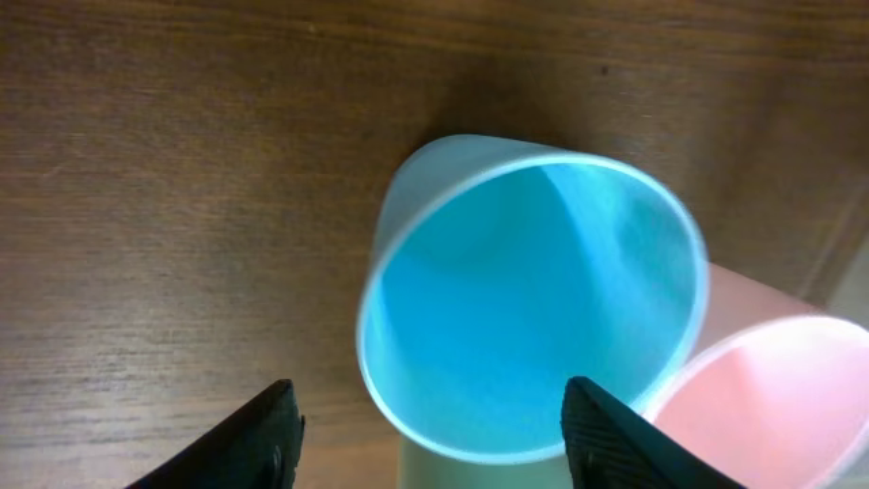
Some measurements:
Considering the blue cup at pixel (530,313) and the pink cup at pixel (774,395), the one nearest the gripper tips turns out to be the blue cup.
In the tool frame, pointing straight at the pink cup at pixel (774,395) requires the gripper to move down.
